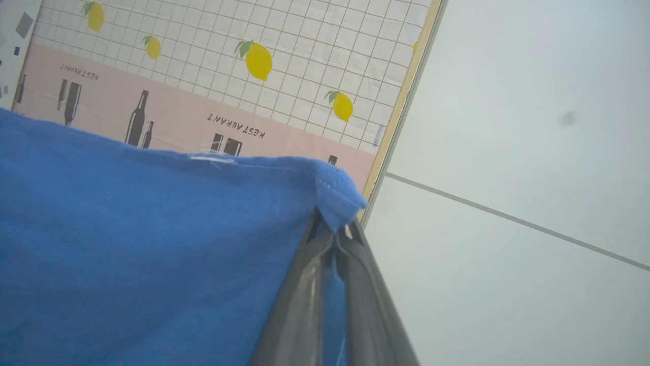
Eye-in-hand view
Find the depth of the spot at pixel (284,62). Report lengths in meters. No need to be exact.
Approximately 0.68 meters.
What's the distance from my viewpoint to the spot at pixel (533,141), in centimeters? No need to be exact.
Its depth is about 70 centimeters.
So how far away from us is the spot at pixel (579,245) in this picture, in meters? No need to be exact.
The camera is 0.71 meters from the spot at pixel (579,245).
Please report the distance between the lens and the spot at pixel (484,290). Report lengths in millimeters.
767 millimeters.
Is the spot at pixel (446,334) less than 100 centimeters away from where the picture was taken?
Yep
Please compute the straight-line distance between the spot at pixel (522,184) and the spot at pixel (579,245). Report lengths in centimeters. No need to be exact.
Estimated: 25 centimeters.
